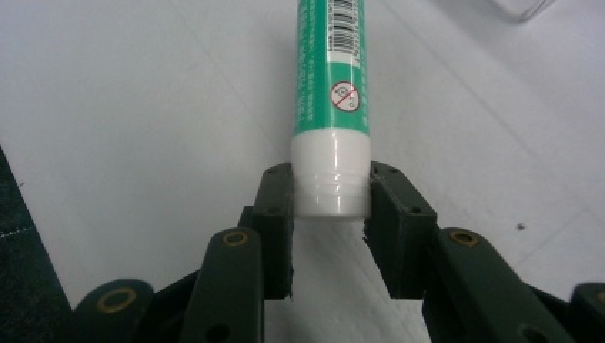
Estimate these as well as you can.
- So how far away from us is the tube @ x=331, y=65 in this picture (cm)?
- approximately 9.6 cm
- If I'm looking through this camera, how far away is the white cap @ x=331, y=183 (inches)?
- approximately 3.6 in
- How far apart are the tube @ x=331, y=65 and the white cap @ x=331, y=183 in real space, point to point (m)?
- approximately 0.037 m
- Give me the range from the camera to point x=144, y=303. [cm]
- approximately 5.6 cm
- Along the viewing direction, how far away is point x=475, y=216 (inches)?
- approximately 5.2 in
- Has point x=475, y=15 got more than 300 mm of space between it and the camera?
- no
